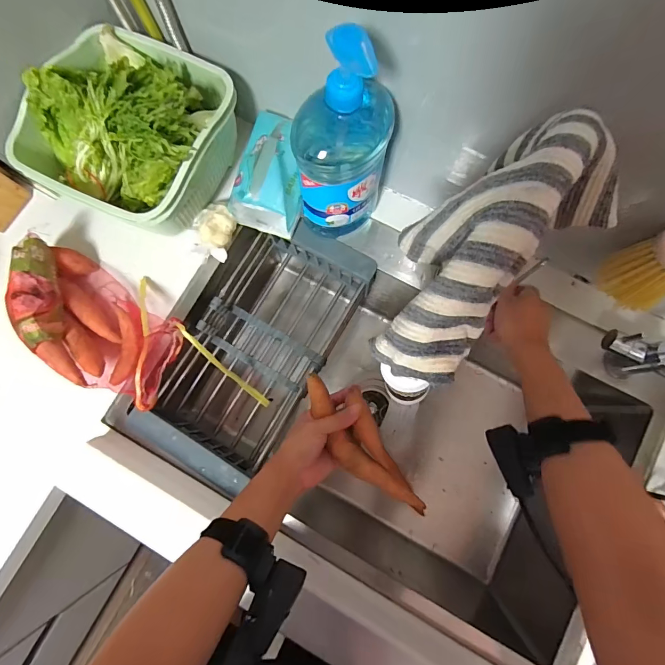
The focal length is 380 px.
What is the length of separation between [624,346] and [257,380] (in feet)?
1.622

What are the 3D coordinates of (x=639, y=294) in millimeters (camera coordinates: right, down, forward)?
(333, -41, 411)

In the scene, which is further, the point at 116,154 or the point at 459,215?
the point at 116,154

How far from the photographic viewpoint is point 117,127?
18.18 inches

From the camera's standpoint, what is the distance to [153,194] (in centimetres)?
48.6

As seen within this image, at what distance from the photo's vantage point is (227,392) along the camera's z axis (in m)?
0.608

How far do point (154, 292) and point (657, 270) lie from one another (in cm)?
61.7

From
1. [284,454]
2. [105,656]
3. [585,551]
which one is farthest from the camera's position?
[284,454]

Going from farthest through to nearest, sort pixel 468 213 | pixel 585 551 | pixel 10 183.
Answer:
pixel 10 183 > pixel 585 551 > pixel 468 213

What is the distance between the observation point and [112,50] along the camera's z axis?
0.491 meters

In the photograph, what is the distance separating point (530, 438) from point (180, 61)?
0.613 m

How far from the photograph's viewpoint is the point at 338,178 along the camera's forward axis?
45.8 centimetres

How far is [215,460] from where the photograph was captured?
52.0 centimetres

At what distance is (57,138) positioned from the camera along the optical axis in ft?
1.598

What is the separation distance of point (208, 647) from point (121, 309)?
419 mm

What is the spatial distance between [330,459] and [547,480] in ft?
0.742

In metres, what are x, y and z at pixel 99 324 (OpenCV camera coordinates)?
(-0.318, -0.011, 0.520)

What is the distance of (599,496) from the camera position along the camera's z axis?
29.7cm

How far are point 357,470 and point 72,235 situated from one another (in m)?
0.545

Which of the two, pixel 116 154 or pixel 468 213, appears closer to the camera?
pixel 468 213

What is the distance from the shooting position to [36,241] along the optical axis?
0.507 meters

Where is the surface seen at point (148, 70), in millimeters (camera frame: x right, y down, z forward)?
(-223, -318, 461)

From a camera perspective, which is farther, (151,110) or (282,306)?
(282,306)
